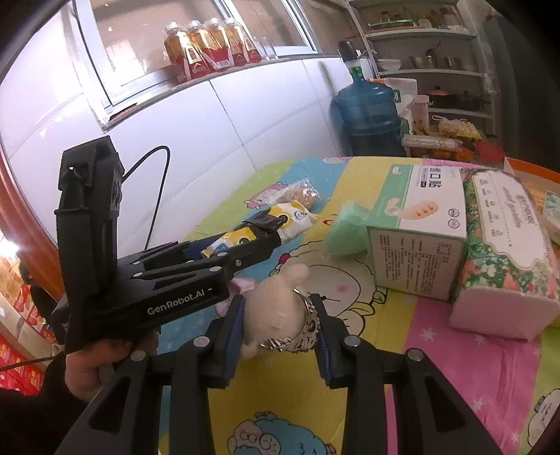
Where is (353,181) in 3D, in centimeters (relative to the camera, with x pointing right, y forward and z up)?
(11.2, 29.3, 9.2)

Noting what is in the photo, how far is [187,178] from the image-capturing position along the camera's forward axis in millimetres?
391

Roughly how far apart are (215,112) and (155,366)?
1.622ft

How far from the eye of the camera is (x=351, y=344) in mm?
73

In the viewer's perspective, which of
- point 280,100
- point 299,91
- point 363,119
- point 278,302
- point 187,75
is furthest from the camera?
point 363,119

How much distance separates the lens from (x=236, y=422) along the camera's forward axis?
0.119 metres

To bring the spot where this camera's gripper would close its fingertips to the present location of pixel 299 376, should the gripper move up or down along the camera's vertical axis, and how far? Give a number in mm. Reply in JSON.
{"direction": "down", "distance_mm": 59}

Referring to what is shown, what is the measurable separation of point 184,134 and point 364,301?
42.7 cm

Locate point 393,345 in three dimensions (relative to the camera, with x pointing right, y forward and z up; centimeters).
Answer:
(8.0, 12.1, -7.0)

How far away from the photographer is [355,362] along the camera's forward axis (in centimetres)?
6.6

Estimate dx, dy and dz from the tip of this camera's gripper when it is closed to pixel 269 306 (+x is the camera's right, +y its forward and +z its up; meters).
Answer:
(-0.005, -0.024, 0.005)

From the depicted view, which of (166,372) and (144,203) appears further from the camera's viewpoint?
(144,203)

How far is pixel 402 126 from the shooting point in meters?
0.849

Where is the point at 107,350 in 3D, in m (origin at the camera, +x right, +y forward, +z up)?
(-0.099, 0.084, -0.062)

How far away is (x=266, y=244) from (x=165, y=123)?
1.161 ft

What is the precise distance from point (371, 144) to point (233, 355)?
95.5 cm

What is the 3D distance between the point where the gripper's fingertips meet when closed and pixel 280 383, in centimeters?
6.7

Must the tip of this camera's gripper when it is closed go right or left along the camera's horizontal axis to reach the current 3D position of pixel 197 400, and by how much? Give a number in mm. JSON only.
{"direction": "left", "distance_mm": 25}

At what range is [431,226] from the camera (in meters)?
0.100

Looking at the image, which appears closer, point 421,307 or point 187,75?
point 421,307

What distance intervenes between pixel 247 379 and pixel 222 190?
400mm

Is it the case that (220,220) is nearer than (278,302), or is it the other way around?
(278,302)

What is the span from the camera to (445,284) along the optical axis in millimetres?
112

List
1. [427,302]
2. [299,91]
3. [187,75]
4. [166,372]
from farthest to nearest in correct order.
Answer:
[299,91], [187,75], [427,302], [166,372]

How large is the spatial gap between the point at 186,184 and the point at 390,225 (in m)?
0.389

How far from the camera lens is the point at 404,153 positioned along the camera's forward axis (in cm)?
76.7

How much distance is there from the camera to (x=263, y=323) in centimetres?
10.1
